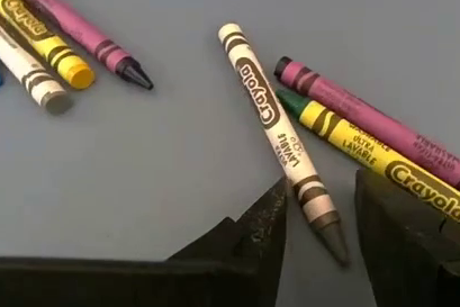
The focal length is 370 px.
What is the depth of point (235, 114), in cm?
11.0
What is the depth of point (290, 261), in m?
0.092
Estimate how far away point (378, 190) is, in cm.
9.0
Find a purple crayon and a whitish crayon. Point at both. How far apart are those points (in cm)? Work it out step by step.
Purple crayon: pixel (394, 138), depth ≈ 10.7 cm
Whitish crayon: pixel (274, 119), depth ≈ 10.7 cm
Gap across the image ≈ 3.6 cm
Depth gap = 10.7 - 10.7 = 0.0 cm
Straight-line distance = √(gap across the image² + depth gap²) = √(3.6² + 0.0²) = 3.6 cm
